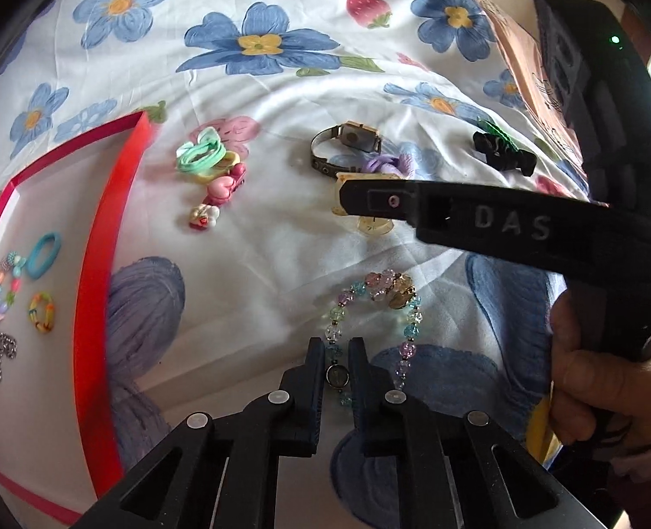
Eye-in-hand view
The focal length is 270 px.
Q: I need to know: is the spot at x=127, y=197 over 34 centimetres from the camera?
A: no
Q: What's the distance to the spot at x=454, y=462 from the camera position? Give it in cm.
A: 5.6 centimetres
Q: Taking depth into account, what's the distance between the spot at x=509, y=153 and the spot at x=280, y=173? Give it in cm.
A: 25.2 centimetres
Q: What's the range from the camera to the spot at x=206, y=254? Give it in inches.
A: 5.4 inches
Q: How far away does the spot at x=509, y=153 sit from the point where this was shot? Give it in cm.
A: 23.2 centimetres
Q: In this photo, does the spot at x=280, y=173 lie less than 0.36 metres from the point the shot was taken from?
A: yes
